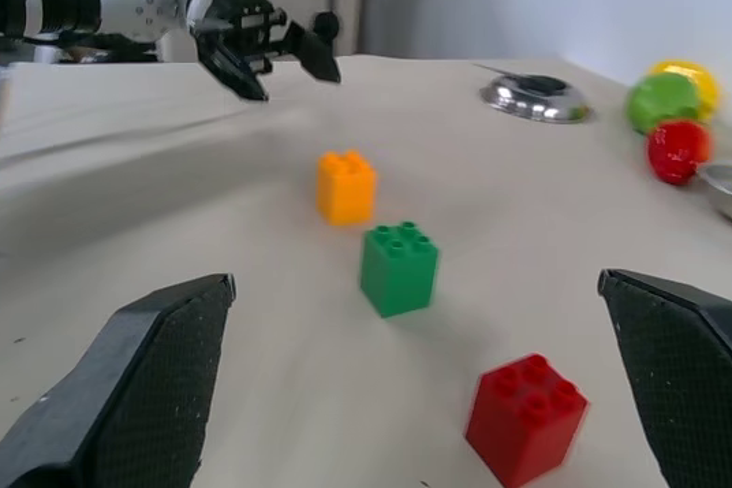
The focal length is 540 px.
Horizontal move in the image needed to bring the red cube at 526,418 to the orange block at 346,178: left.
Vertical direction in the photo, the red cube at 526,418 to the green cube at 398,260: up.
The vertical direction in the picture that takes the orange block at 346,178 to the red cube at 526,418 is down.
